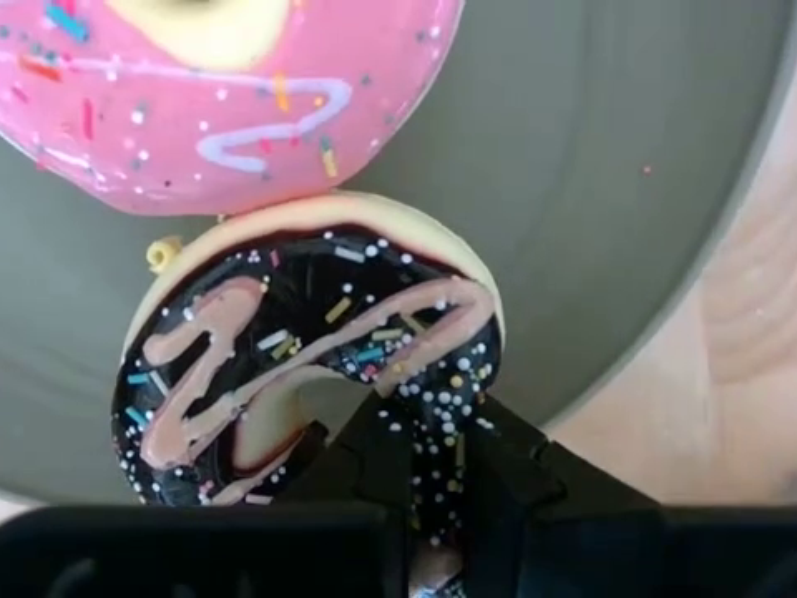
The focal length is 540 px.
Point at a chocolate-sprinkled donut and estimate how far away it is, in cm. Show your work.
Location: (329, 288)
Edge pixels: (132, 330), (488, 383)
Span in pixels = sqrt((488 - 132)^2 + (383 - 330)^2) = 360 px
Actual span ≈ 6.0 cm
Distance from the camera = focal length * actual span / span in pixels = 540 * 6.0 / 360 = 9.0 cm
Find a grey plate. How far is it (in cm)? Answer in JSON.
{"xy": [595, 88], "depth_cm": 10.0}
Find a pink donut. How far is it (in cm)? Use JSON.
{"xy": [178, 135], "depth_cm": 7.9}
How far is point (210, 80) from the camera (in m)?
0.07
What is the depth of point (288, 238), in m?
0.08
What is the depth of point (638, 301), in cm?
12.9
